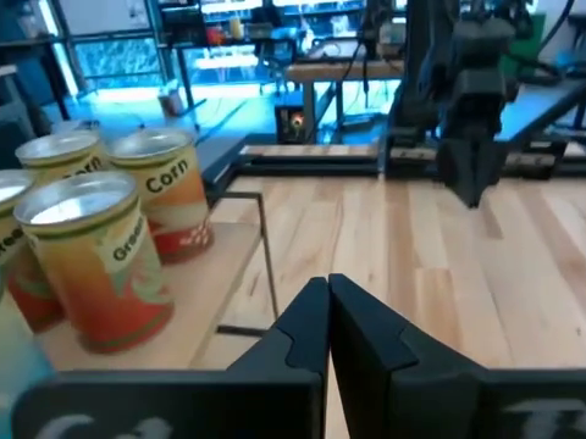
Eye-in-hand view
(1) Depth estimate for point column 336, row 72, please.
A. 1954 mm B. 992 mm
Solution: A
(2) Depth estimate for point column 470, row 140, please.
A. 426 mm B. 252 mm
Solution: A
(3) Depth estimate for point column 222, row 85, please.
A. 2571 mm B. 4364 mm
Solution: B
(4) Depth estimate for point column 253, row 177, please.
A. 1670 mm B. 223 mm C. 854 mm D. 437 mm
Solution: C
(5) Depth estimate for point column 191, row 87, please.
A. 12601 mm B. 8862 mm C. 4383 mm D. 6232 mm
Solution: C
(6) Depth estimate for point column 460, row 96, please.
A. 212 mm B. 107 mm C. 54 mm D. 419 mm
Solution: D
